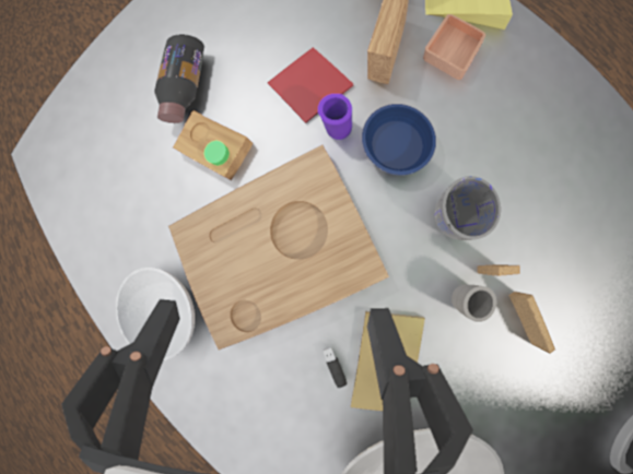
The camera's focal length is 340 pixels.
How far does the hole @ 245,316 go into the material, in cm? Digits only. 0.6
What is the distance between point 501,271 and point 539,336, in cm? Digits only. 8.7
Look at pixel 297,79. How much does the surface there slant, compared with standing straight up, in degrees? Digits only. 90
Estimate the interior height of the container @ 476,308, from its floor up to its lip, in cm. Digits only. 4.0
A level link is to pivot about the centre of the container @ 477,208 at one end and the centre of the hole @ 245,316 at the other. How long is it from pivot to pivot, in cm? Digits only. 21.9
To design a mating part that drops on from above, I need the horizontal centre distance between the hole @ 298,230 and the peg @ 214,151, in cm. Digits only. 11.2
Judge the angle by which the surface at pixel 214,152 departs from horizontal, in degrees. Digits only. 0
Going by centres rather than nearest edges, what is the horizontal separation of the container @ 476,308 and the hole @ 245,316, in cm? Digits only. 20.4
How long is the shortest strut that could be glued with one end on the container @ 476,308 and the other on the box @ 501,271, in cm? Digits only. 1.1
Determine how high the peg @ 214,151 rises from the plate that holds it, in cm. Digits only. 1.0
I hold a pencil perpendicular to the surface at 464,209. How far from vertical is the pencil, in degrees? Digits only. 0
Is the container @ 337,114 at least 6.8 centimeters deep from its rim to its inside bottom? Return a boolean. false
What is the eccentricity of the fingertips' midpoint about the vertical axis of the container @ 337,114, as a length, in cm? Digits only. 16.1
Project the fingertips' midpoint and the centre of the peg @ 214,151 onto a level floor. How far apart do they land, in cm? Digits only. 16.0
